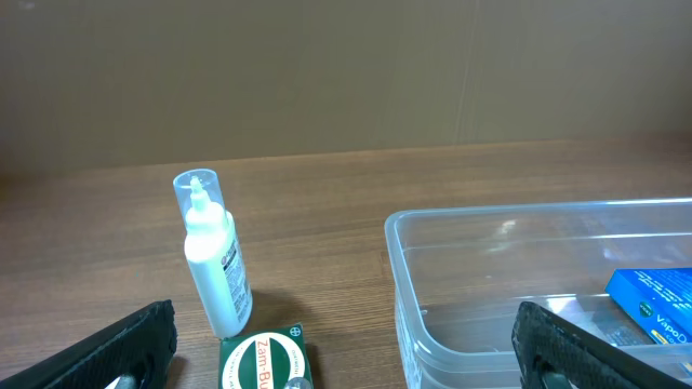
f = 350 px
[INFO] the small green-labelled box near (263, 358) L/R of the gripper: left
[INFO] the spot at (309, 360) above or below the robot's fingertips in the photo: below
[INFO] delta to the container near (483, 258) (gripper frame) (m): right: 0.114 / down: 0.104 / forward: 0.169
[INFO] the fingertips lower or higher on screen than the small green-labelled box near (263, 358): higher
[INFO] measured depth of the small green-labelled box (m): 0.244
